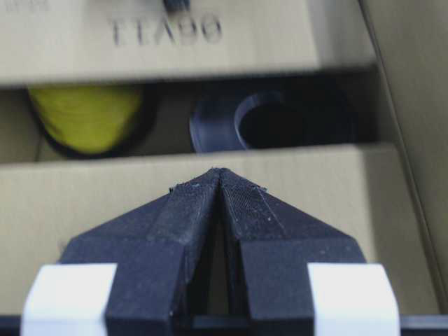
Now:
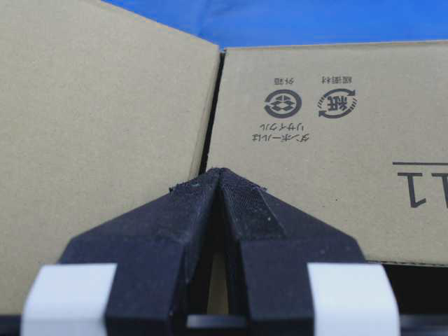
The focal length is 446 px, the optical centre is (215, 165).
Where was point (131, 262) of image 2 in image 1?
on the gripper
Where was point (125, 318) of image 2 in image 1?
on the gripper
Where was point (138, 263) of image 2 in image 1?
on the gripper
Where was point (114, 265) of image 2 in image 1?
on the gripper
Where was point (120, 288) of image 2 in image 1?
on the gripper
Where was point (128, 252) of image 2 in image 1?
on the gripper
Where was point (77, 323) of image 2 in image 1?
on the gripper
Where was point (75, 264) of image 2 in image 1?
on the gripper
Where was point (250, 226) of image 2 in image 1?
on the gripper
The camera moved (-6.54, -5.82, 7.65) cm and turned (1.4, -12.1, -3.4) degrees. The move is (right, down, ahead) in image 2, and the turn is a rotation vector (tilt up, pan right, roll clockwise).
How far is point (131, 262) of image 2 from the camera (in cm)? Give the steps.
In image 1: it moves with the camera, so can't triangulate
Depth by eye ≈ 7.2 cm
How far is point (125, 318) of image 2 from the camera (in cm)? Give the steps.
In image 1: it moves with the camera, so can't triangulate
Depth by eye ≈ 6.2 cm
